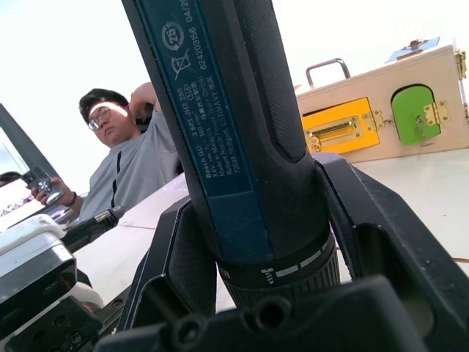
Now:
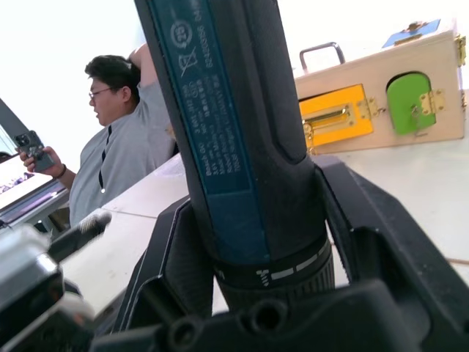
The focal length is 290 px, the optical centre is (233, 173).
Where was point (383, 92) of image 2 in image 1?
[388, 104]
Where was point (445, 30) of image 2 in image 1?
[445, 45]
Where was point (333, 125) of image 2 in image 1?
[339, 138]
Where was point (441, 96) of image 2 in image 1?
[444, 107]
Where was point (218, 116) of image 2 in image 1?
moved
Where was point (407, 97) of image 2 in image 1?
[412, 108]
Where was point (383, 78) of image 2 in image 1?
[388, 90]
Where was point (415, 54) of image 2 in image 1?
[417, 67]
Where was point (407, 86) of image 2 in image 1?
[411, 97]
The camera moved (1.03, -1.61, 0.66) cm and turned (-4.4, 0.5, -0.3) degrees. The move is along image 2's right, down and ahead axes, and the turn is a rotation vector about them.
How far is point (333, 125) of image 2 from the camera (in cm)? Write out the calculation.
Match in image 1: (339, 138)
Lens distortion: small
Without the rotation = (339, 138) rotated by (4.4, -0.5, 0.3) degrees = (338, 116)
Shift in y = 116 − 125 = -9 px, too small to triangulate
Depth ≈ 43.2 cm
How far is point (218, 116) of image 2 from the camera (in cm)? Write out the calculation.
Match in image 1: it moved, so can't triangulate
Depth ≈ 6.5 cm
